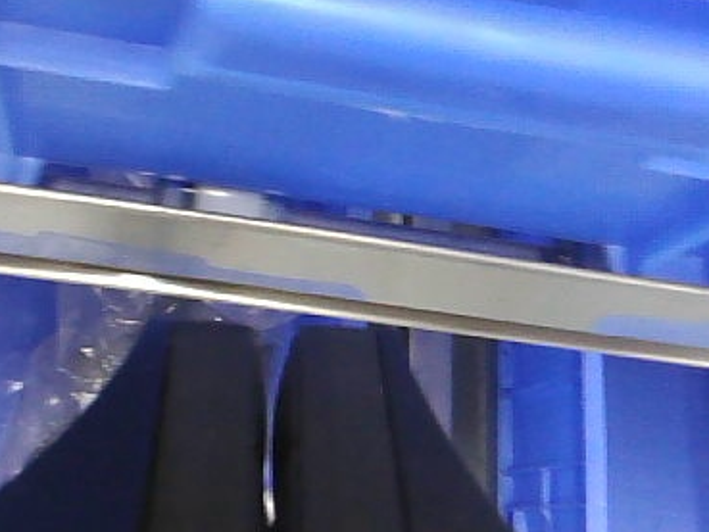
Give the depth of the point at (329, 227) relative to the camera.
Approx. 31.1 centimetres.
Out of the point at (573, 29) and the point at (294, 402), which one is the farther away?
The point at (573, 29).
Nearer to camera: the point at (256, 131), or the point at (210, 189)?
The point at (256, 131).
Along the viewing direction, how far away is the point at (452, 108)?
Approx. 19.3 centimetres.
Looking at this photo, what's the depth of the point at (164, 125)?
Approx. 24.7 centimetres.
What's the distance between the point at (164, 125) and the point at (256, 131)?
Approx. 2.5 centimetres.
